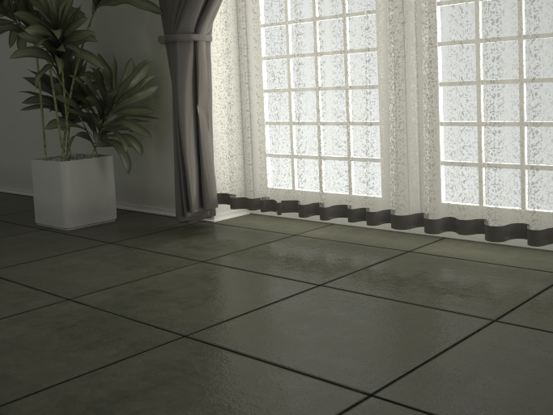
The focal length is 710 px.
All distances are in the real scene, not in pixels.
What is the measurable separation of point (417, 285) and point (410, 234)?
803 millimetres

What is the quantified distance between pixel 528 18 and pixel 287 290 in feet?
4.12

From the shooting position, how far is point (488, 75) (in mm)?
2517

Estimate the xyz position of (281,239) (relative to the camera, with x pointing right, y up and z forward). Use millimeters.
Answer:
(20, -142, 3214)

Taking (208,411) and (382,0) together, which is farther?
(382,0)

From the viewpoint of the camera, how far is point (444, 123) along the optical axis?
2.72 m

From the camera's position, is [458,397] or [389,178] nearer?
[458,397]

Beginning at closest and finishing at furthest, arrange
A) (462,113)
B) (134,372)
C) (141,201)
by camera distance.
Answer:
1. (134,372)
2. (462,113)
3. (141,201)

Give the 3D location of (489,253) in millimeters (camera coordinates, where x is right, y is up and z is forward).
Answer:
(819, -174, 2846)

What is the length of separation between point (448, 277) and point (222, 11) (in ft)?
5.55

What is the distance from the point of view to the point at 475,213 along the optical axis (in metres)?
2.73

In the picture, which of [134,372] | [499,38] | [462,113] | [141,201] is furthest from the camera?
[141,201]

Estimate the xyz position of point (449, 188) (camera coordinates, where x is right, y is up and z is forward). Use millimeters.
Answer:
(658, 73, 2776)

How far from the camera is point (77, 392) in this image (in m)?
1.68

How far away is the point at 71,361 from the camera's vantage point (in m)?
1.87

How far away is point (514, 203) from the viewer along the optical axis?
262 centimetres

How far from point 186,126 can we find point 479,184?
133cm

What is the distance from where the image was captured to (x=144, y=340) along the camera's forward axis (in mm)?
2006

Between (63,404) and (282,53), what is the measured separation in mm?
1985

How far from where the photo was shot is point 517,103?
2.56 meters

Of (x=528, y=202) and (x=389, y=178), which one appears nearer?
(x=528, y=202)

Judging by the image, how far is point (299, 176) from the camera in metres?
3.16

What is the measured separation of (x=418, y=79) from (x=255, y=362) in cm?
144
